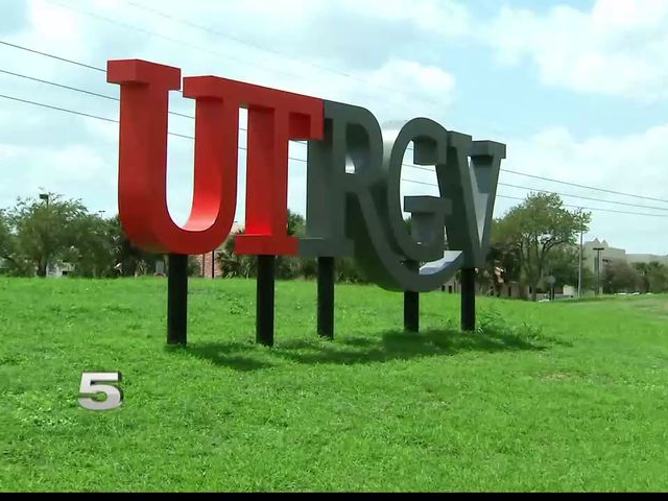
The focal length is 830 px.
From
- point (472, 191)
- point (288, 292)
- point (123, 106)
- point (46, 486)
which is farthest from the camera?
point (288, 292)

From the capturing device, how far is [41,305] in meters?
15.6

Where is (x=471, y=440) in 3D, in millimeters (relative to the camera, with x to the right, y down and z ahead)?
(1300, 1804, 7783)

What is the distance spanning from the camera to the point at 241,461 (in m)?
6.98

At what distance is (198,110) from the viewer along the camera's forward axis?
1226 cm

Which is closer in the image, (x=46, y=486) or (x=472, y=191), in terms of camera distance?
(x=46, y=486)

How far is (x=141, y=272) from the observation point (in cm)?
4927

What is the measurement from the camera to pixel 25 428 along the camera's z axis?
755 centimetres

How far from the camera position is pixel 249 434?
7877 millimetres

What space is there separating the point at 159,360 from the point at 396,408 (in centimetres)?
355

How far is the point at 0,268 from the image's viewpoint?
4236cm

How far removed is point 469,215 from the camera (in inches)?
674

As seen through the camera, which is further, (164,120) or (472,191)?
(472,191)

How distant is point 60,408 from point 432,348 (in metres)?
7.62

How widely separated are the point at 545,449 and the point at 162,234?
6210 millimetres

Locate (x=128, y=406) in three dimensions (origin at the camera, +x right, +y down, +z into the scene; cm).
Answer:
(-209, 159, 849)

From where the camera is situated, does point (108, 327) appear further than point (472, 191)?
No

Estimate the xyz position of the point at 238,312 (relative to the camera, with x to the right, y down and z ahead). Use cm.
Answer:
(-200, 130, 1733)

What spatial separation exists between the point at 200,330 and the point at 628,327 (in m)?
11.1

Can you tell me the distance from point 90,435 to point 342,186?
7484 mm

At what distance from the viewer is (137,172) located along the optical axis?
11298 millimetres

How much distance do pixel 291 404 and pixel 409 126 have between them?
7.64m

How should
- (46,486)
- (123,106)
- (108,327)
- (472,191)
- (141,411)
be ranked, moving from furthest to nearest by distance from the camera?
1. (472,191)
2. (108,327)
3. (123,106)
4. (141,411)
5. (46,486)
